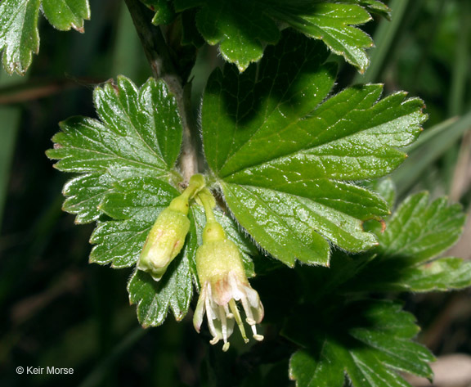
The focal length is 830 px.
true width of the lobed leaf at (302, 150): 2 centimetres
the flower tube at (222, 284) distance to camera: 7 centimetres
